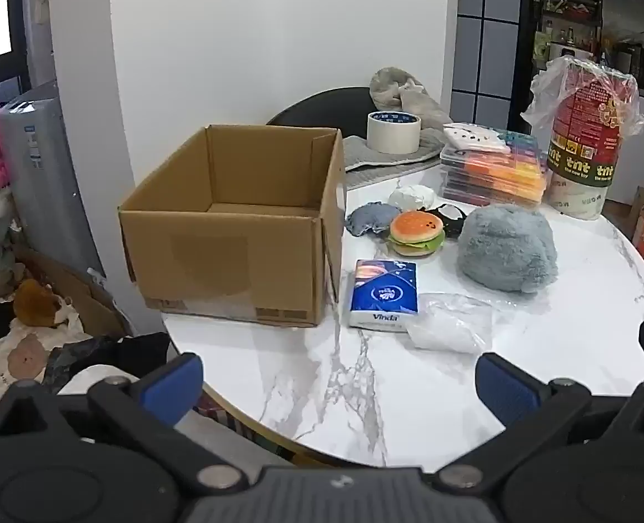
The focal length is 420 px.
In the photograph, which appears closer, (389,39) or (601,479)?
(601,479)

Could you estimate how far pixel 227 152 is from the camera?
0.452 m

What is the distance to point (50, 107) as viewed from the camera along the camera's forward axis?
96.4 cm

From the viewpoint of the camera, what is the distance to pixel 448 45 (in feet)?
3.216

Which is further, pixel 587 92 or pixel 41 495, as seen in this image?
pixel 587 92

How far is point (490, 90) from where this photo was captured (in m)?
2.425

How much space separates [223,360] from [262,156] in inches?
9.66

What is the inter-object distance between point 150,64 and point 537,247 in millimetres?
740

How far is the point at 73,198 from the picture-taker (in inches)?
44.29

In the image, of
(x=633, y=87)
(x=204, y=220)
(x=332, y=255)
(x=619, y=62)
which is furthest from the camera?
(x=619, y=62)

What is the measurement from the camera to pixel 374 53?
100.9 centimetres

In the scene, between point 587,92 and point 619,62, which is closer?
point 587,92

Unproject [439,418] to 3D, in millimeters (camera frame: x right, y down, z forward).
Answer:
(75, 102, 247)

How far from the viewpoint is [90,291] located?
1.172m

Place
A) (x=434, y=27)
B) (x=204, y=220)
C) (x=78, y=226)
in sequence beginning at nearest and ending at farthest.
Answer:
(x=204, y=220)
(x=434, y=27)
(x=78, y=226)

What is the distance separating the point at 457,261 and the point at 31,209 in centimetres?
149.5

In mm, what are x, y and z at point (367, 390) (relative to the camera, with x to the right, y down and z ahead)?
(30, 87, 269)

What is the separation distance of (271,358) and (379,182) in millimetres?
326

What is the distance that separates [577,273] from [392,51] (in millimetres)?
846

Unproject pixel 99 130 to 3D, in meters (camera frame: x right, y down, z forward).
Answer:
(-0.453, -0.262, 0.720)

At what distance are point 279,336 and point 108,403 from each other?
236 mm

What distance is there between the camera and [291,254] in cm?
27.5

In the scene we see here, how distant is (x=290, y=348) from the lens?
0.302m
